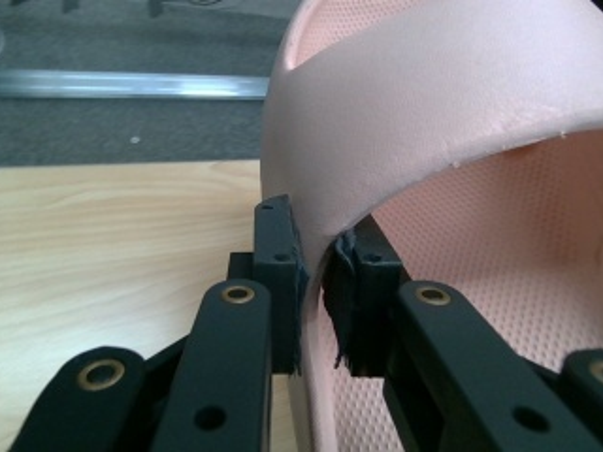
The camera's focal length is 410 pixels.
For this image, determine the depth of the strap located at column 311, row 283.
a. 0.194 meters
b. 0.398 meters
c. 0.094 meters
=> c
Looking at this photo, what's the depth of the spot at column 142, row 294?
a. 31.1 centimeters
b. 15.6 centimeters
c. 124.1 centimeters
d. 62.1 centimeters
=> a
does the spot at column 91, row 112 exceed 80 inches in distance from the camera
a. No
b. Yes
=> a
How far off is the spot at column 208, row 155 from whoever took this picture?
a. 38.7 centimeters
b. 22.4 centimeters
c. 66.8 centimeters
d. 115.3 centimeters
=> d
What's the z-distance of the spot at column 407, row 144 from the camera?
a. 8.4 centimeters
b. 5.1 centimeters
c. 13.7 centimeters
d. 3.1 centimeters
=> a
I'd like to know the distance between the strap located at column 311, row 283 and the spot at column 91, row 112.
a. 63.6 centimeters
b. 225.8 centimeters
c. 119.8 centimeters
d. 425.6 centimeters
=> c
